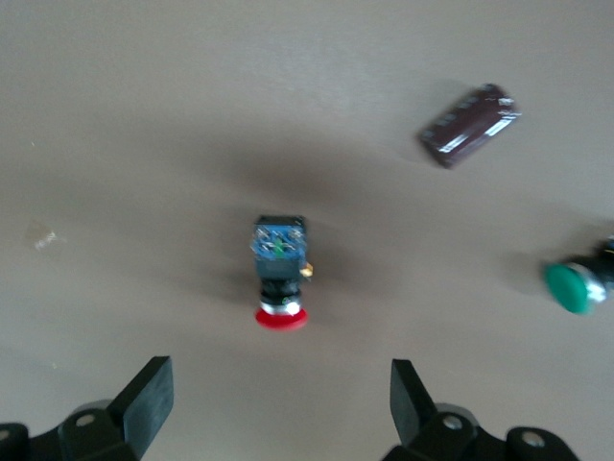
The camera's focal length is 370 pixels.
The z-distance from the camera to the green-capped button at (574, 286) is 25.8 cm.
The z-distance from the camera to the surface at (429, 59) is 23.8 cm.
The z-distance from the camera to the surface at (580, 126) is 24.8 cm.
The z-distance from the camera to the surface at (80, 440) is 9.8 cm.
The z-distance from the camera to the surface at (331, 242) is 27.9 cm.
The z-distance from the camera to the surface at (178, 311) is 29.9 cm.
